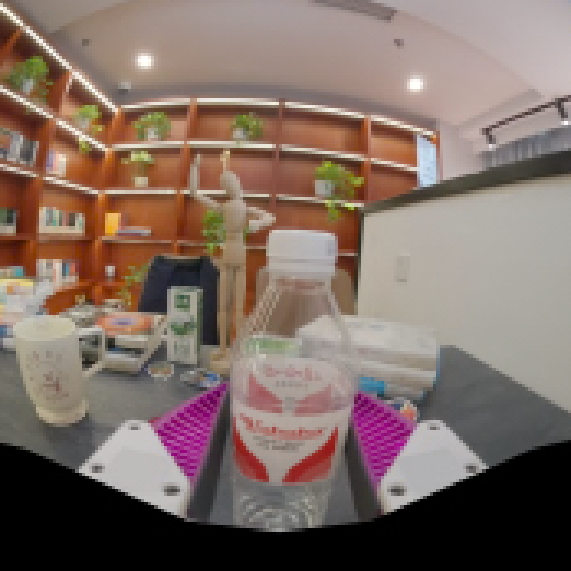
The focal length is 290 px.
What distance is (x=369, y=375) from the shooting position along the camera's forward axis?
0.406m

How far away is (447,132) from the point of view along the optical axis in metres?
2.236

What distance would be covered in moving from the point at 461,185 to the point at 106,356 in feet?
2.755

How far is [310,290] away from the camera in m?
0.115

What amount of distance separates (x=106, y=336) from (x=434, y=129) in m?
3.090

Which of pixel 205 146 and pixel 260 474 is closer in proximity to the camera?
pixel 260 474

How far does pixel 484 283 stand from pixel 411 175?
233.1 centimetres

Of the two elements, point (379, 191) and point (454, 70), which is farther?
point (379, 191)

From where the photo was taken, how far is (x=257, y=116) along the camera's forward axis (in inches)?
88.37

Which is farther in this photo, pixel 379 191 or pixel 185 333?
pixel 379 191

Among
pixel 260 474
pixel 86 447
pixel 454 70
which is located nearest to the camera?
pixel 260 474

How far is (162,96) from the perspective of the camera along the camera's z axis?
6.596 ft

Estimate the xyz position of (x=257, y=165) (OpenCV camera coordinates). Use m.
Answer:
(-0.238, -1.029, 2.318)

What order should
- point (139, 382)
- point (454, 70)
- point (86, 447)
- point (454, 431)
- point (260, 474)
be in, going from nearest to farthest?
point (260, 474), point (86, 447), point (454, 431), point (139, 382), point (454, 70)

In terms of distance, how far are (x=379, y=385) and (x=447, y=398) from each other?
4.80 inches

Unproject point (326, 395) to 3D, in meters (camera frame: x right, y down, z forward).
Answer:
(0.016, 0.043, 0.105)

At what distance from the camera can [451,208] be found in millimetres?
657

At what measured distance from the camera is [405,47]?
1333 millimetres

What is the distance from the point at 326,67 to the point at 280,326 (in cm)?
240.7

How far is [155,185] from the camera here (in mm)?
2261

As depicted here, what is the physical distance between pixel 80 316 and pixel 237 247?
0.366 meters

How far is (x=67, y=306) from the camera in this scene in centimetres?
196.4

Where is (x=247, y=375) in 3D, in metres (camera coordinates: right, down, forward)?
(-0.015, 0.036, 0.111)
